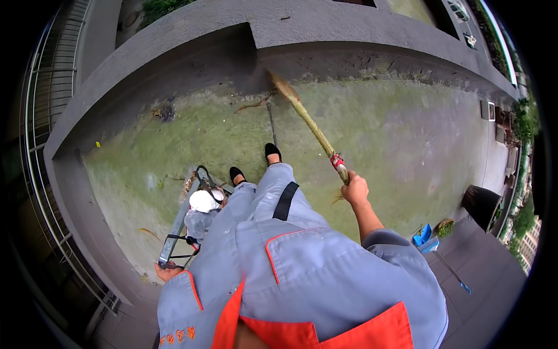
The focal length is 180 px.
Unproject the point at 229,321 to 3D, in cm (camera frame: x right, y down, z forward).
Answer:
(-4.2, 13.7, 12.0)

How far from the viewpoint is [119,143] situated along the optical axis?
1.137 m

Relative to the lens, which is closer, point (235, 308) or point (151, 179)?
point (235, 308)

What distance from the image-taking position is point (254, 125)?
3.614ft

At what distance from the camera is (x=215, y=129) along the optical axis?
1112 mm

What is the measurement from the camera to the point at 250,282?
0.177 meters

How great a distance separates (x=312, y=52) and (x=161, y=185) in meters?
1.402

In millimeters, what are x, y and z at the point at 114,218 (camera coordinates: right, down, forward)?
(-1814, 495, 1382)

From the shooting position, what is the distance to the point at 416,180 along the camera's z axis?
3.993 feet

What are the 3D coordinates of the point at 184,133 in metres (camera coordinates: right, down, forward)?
(-0.627, -0.287, 1.122)

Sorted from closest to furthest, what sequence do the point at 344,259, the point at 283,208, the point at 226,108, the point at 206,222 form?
the point at 344,259 < the point at 283,208 < the point at 206,222 < the point at 226,108

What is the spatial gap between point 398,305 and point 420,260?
8.3cm

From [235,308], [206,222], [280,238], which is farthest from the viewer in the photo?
[206,222]

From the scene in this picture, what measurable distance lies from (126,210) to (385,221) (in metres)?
2.525

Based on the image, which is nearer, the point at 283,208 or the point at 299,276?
the point at 299,276

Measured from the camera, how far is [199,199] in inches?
23.78

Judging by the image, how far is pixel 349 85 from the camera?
997 millimetres

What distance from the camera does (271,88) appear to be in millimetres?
1013

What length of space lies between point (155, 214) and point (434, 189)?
2.698 metres

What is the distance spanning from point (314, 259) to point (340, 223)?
3.915 ft

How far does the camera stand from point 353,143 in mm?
1137

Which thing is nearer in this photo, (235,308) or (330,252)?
(235,308)

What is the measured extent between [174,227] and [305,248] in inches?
22.60
